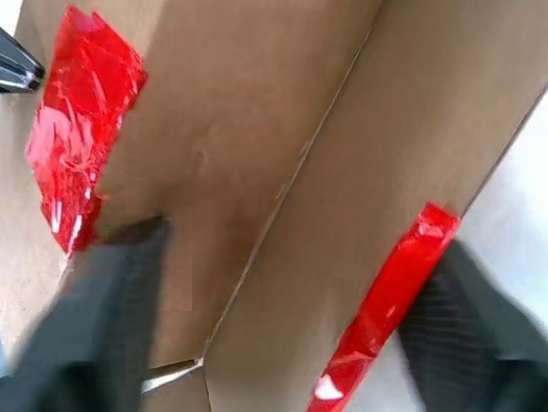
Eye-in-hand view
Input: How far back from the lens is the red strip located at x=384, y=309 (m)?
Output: 0.071
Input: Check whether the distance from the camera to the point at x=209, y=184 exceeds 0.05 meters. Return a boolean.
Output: true
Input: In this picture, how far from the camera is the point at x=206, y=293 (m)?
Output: 0.127
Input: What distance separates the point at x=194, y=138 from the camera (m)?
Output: 0.090
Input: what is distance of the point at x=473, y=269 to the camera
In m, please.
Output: 0.069
